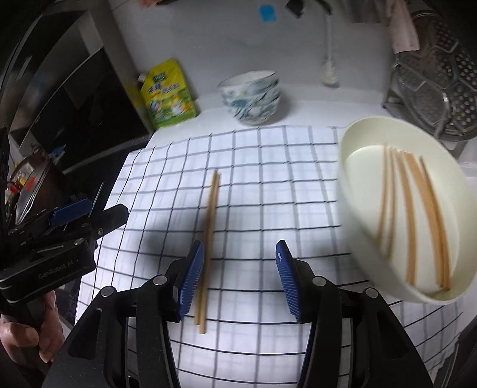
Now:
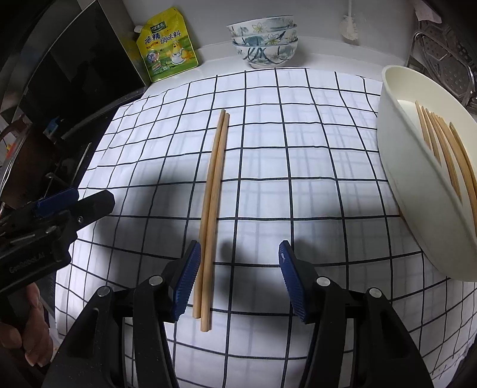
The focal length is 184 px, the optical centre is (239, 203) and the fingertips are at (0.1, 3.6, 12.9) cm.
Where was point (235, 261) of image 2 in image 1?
[222, 287]
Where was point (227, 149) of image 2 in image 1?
[217, 206]
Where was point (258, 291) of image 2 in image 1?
[239, 308]
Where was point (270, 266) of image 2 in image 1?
[247, 291]
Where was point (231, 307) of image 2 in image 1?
[221, 319]
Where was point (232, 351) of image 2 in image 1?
[223, 348]
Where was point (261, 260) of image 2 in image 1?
[241, 287]
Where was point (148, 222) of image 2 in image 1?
[160, 260]
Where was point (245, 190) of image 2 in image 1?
[230, 239]
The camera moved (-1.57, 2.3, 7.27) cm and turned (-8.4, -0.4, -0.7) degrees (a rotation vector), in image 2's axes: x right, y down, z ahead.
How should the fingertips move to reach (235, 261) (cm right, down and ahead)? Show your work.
Same point in image 1: (222, 287)
Lens distortion: too large to triangulate
Depth ≈ 14.2 cm
Right of the camera = (x - centre x) * depth / focal length = (235 - 239) * 14.2 / 184 = -0.3 cm
Down from the camera = (y - centre y) * depth / focal length = (261 - 203) * 14.2 / 184 = 4.5 cm
From the fingertips = (right, down, depth) - fingertips = (-0.3, 4.5, 14.2) - (0.1, 3.6, 12.9) = (-0.4, 0.9, 1.3) cm
Between the fingers? maybe
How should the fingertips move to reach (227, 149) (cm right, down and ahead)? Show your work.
Same point in image 1: (217, 206)
Lens distortion: small
Corrected for the turn = (217, 206) rotated by (8.4, 0.4, 0.7) degrees = (218, 179)
Parallax in y = 179 - 149 = 30 px
Pixels from centre = 179 - 203 = -24 px
Depth = (focal length * move down - pixels from centre * move ahead) / parallax = (184 * 2.3 - (-24) * 7.27) / 30 = (423.2 - (-174.48)) / 30 = 597.68 / 30 = 19.9 cm
Right of the camera ≈ -1.4 cm
Down from the camera ≈ -6.0 cm
From the fingertips = (right, down, depth) - fingertips = (-1.4, -6.0, 19.9) - (0.1, 3.6, 12.9) = (-1.5, -9.6, 7.0) cm
Between the fingers? no
